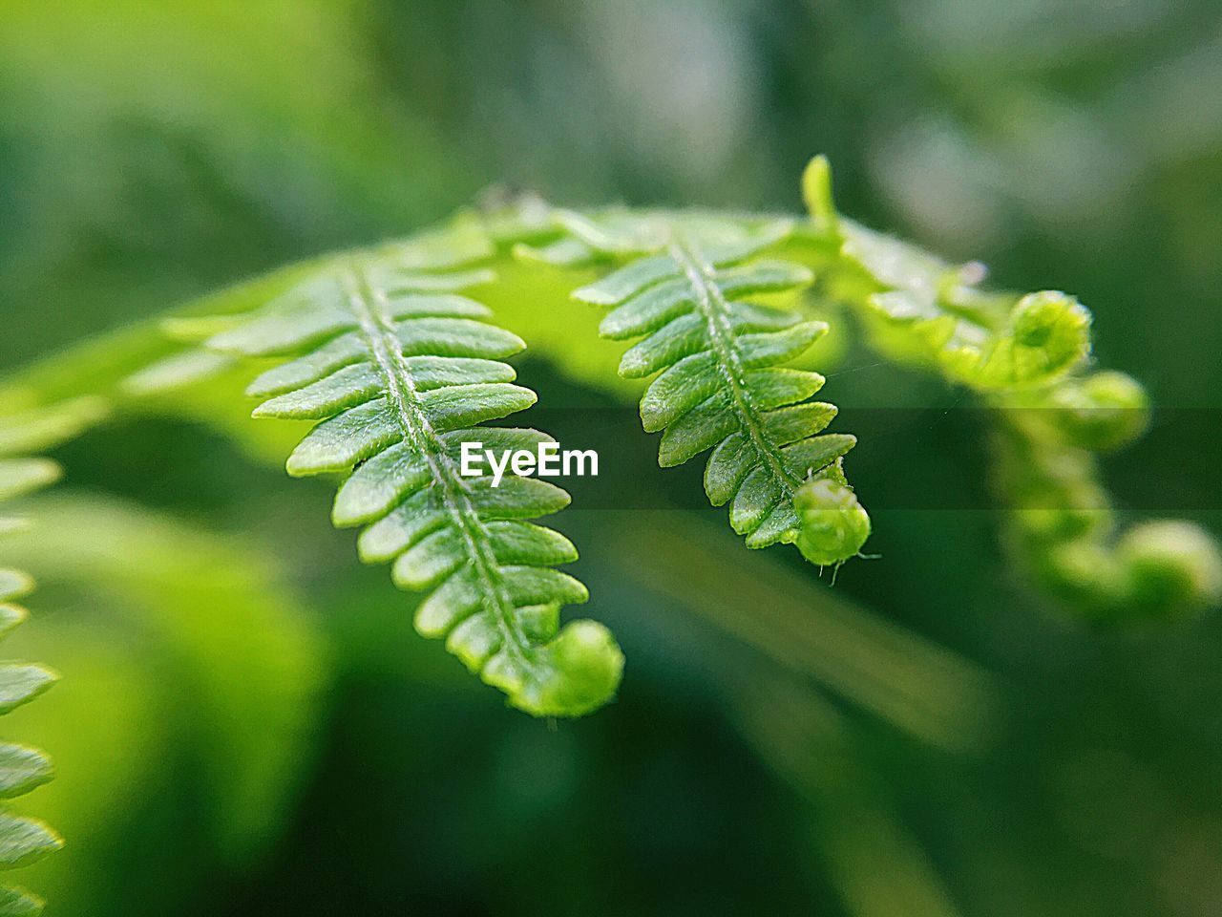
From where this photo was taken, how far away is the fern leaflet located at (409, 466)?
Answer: 10.2 centimetres
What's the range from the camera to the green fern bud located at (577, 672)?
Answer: 9.3 centimetres
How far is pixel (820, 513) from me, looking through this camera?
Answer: 9.4 centimetres
